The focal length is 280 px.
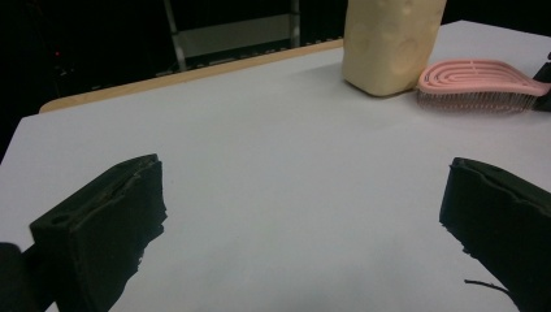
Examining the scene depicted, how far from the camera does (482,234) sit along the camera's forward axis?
0.249ft

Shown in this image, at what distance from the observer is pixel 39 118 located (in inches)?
13.21

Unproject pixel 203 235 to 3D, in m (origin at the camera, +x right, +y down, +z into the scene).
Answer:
(-0.049, 0.054, 0.192)

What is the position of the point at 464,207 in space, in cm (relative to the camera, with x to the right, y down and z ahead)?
(5.5, 1.5, 8.1)

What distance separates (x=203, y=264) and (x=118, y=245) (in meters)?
0.119

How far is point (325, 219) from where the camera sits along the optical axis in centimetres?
19.9

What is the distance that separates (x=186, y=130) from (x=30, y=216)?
146mm

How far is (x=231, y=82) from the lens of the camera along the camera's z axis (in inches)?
15.58

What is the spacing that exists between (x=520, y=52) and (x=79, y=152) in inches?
24.32

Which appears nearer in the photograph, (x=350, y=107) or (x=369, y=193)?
(x=369, y=193)

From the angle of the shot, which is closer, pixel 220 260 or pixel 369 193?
pixel 220 260

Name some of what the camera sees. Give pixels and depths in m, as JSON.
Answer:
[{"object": "brush", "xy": [477, 81], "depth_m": 0.291}, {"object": "cup", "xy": [393, 42], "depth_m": 0.292}]

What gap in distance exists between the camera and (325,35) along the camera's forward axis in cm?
237.9

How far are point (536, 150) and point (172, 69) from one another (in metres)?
1.703

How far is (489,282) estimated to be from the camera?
159mm

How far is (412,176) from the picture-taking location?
230 millimetres

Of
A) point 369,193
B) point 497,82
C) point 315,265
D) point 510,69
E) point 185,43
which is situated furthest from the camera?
point 185,43

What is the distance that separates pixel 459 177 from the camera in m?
0.082
